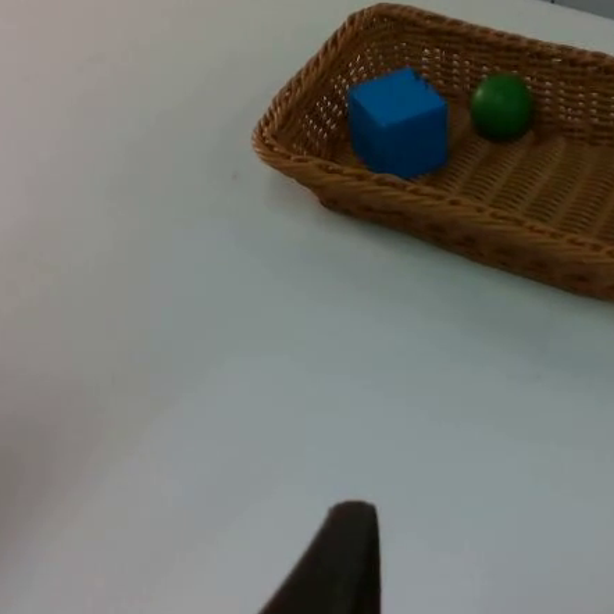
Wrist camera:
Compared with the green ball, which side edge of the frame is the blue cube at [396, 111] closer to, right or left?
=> Left
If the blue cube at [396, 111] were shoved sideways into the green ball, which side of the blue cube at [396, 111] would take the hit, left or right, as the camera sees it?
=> Right
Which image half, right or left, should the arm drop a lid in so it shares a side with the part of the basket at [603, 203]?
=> Right
